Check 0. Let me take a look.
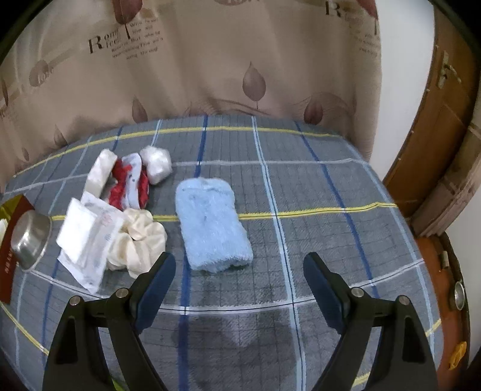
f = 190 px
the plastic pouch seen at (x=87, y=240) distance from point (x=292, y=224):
23.6 centimeters
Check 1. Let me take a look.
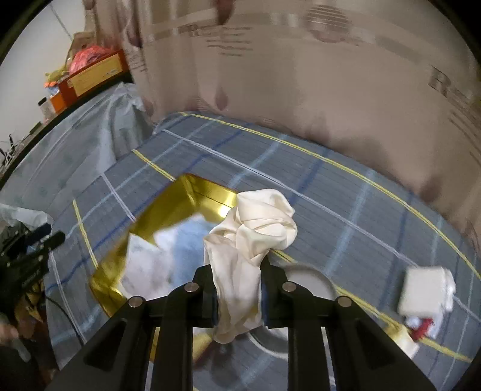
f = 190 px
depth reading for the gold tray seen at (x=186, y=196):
31.0 centimeters
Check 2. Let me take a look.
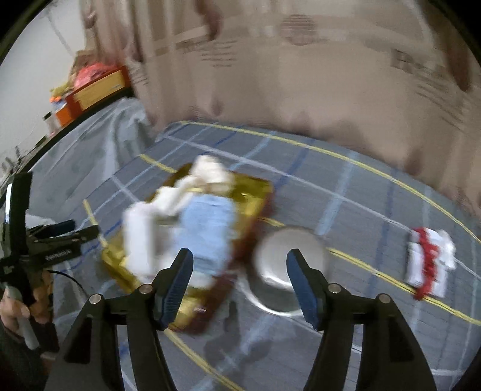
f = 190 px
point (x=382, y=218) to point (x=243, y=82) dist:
44.2 centimeters
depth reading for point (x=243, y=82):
40.5 centimeters
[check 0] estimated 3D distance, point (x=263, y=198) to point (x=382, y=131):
53.4 centimeters
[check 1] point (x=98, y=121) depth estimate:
58.8 centimeters
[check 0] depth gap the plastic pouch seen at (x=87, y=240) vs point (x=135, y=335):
9.4 centimeters
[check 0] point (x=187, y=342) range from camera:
12.9 centimeters
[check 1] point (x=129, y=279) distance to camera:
20.5 centimeters
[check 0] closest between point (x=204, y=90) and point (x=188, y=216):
point (x=188, y=216)
